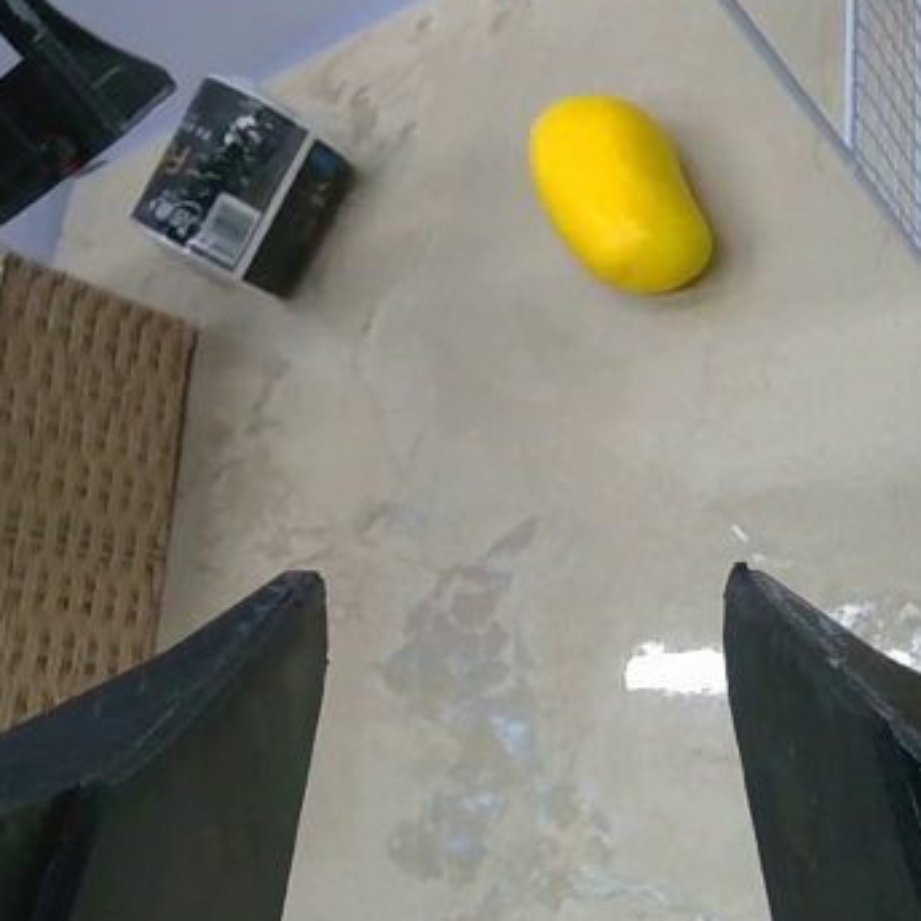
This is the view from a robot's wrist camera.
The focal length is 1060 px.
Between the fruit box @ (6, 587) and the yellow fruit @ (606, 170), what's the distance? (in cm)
~40.8 cm
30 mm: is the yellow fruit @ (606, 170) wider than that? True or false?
true
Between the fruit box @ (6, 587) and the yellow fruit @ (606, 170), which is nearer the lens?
the yellow fruit
